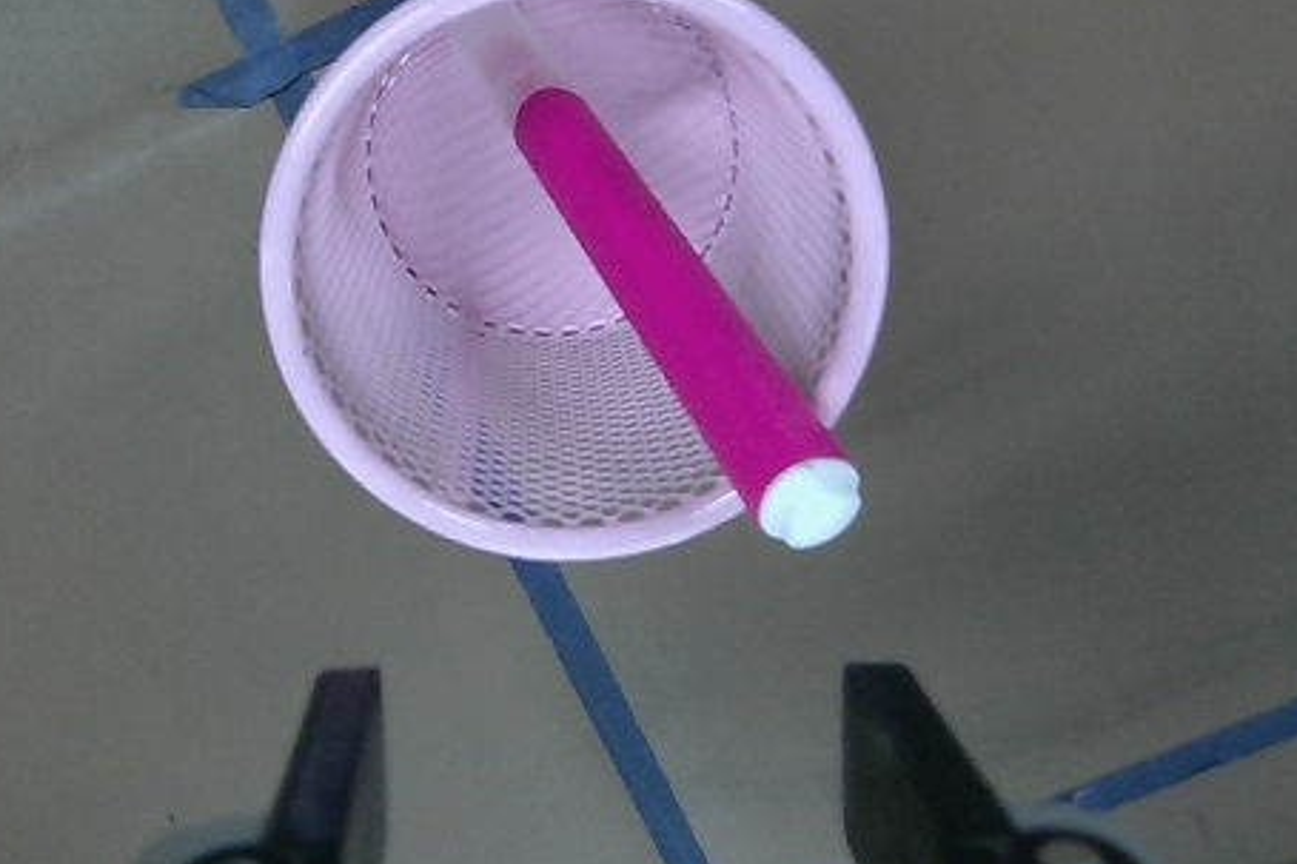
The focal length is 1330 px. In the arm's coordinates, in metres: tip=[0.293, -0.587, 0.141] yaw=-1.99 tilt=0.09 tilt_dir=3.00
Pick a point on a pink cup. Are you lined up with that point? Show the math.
Pink cup: pixel (466, 366)
Going straight down, the gripper lands at: (583, 581)
Error right in the image ≈ -0.018 m
Error up in the image ≈ 0.017 m
Image right, in the arm's axes = (cos(yaw), sin(yaw)) = (cos(-1.99), sin(-1.99)) = (-0.407, -0.913)
Image up, in the arm's axes = (-sin(yaw), cos(yaw)) = (0.913, -0.407)
Move = error right × image right + error up × image up = -0.018 × (-0.407, -0.913) + 0.017 × (0.913, -0.407) = (0.023, 0.010) m
Goal = tip + move = (0.293, -0.587) + (0.023, 0.010) = (0.316, -0.577) m
Length of the move = √(0.023² + 0.010²) = 0.025 m
Lined up (within 0.02 m)? 0.025 ≥ 0.02, so no
